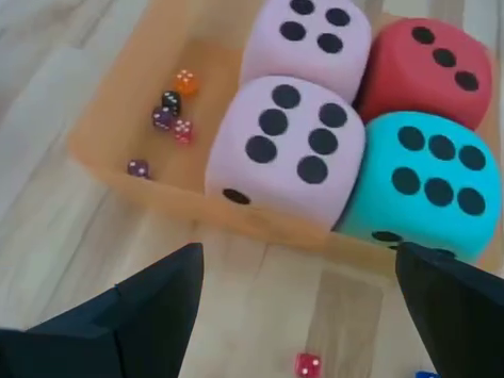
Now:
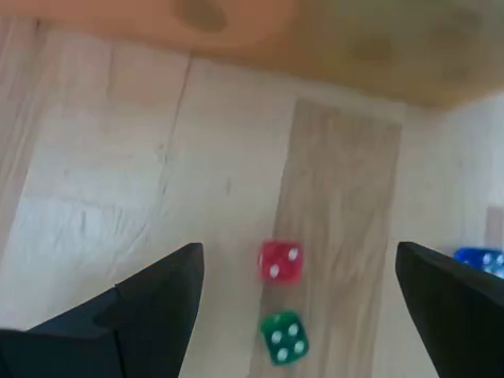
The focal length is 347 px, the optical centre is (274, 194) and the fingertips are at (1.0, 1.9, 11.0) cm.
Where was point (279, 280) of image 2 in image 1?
[307, 377]
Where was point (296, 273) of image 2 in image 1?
[317, 374]
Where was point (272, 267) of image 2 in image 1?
[303, 369]
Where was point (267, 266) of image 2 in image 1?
[301, 368]
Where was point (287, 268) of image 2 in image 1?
[312, 371]
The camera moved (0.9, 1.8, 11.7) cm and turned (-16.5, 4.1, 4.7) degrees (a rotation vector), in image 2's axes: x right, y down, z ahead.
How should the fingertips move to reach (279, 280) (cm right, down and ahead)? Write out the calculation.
Same point in image 1: (307, 377)
Lens distortion: small, but the parallax is too slight for a reliable depth
Depth ~ 11.5 cm
Right of the camera = (x - centre x) * depth / focal length = (279 - 274) * 11.5 / 347 = 0.2 cm
Down from the camera = (y - centre y) * depth / focal length = (280 - 194) * 11.5 / 347 = 2.9 cm
From the fingertips = (right, down, depth) - fingertips = (0.2, 2.9, 11.5) - (1.0, 1.9, 11.0) = (-0.8, 1.0, 0.5) cm
Between the fingers? maybe
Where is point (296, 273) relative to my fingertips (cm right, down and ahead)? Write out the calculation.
Same point in image 1: (317, 374)
Lens distortion: small, but the parallax is too slight for a reliable depth
Depth ~ 11.5 cm
Right of the camera = (x - centre x) * depth / focal length = (296 - 274) * 11.5 / 347 = 0.7 cm
Down from the camera = (y - centre y) * depth / focal length = (273 - 194) * 11.5 / 347 = 2.6 cm
From the fingertips = (right, down, depth) - fingertips = (0.7, 2.6, 11.5) - (1.0, 1.9, 11.0) = (-0.3, 0.7, 0.5) cm
Between the fingers? yes
